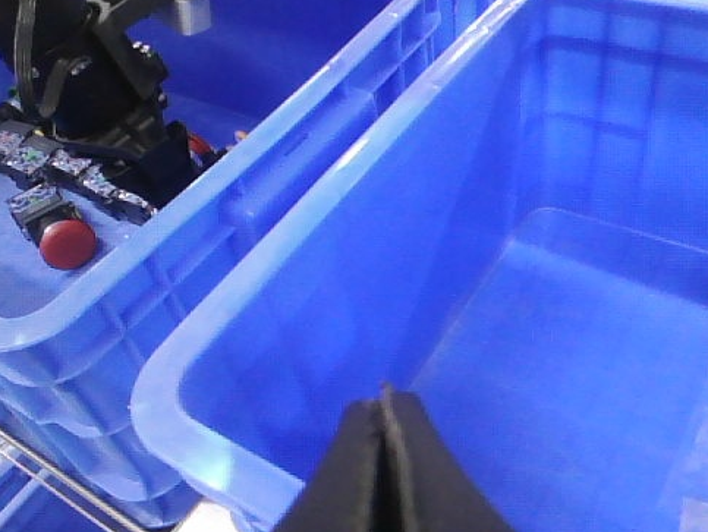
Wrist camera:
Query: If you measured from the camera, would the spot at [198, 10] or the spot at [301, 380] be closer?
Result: The spot at [301, 380] is the nearer one.
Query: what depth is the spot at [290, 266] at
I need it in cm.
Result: 27.4 centimeters.
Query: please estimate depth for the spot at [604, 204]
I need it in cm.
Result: Its depth is about 46.5 centimeters.
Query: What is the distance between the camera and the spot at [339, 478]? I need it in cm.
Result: Approximately 8.8 centimeters.
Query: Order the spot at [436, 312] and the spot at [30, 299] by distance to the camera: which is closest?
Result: That's the spot at [436, 312].
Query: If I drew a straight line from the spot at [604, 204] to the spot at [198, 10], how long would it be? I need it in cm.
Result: Straight line: 27.8 centimeters.
